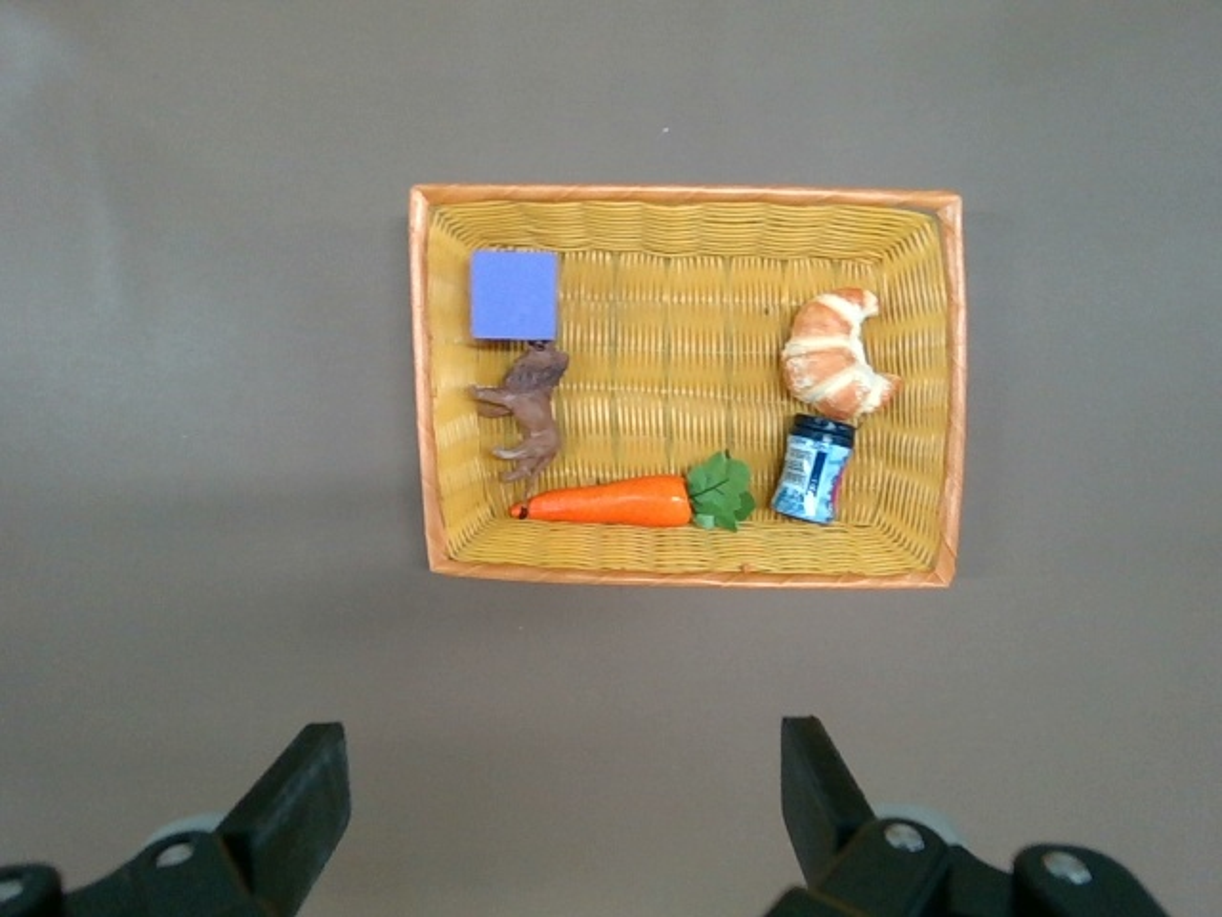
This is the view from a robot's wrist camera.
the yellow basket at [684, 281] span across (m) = 0.395
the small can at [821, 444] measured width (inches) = 1.7
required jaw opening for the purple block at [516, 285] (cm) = 5.9
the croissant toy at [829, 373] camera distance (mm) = 543
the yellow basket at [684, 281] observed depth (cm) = 58.3
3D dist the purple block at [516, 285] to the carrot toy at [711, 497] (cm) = 21.4
